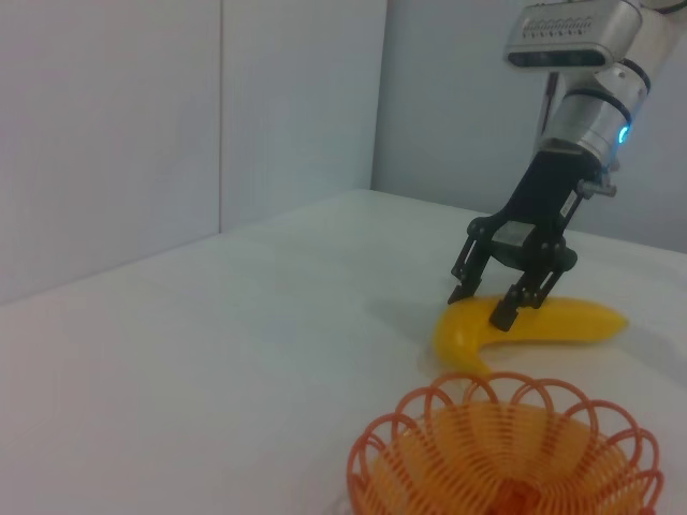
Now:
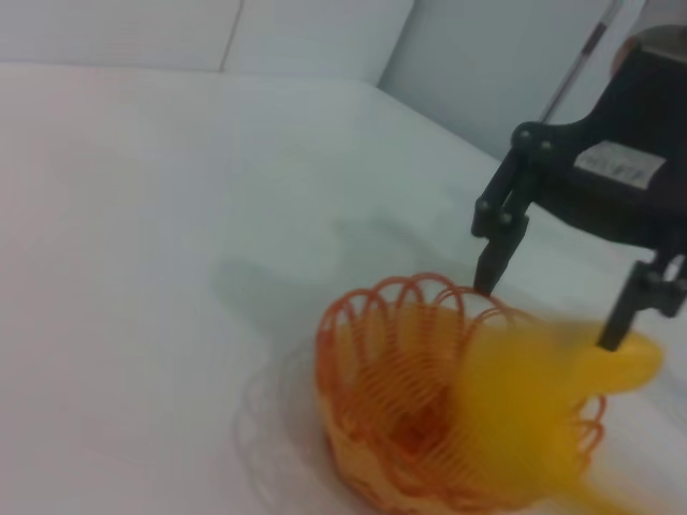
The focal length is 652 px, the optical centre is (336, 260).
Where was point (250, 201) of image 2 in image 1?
[271, 349]
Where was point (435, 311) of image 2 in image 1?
[467, 409]
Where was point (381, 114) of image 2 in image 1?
[379, 213]
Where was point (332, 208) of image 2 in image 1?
[351, 328]
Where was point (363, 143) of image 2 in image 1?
[367, 249]
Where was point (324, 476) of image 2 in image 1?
out of view
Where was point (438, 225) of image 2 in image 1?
hidden
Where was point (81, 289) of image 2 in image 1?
[128, 500]
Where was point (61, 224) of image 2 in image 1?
[100, 440]
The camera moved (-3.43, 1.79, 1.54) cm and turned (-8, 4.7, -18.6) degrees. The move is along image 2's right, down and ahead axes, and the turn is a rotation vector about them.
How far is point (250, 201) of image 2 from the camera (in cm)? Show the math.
Match in image 1: (271, 349)
Lens distortion: small
With the camera's turn undone = (271, 349) rotated by (8, -4.7, 18.6) degrees = (207, 225)
Parallax in x = 207 − 250 = -43 px
Pixels from centre = 207 − 336 = -129 px
Depth = (focal length × move right − pixels from centre × move ahead) ÷ parallax = (652 × (-3.43) − (-129) × 1.54) ÷ (-43) = (-2236.36 − (-198.66)) ÷ (-43) = -2037.7 ÷ (-43) = 47.4 cm
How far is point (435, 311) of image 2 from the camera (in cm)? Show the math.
Match in image 1: (467, 409)
Lens distortion: small
With the camera's turn undone = (467, 409) rotated by (8, -4.7, 18.6) degrees = (373, 340)
Parallax in x = 373 − 435 = -62 px
Pixels from centre = 373 − 336 = 37 px
Depth = (focal length × move right − pixels from centre × move ahead) ÷ parallax = (652 × (-3.43) − 37 × 1.54) ÷ (-62) = (-2236.36 − 56.98) ÷ (-62) = -2293.34 ÷ (-62) = 37.0 cm
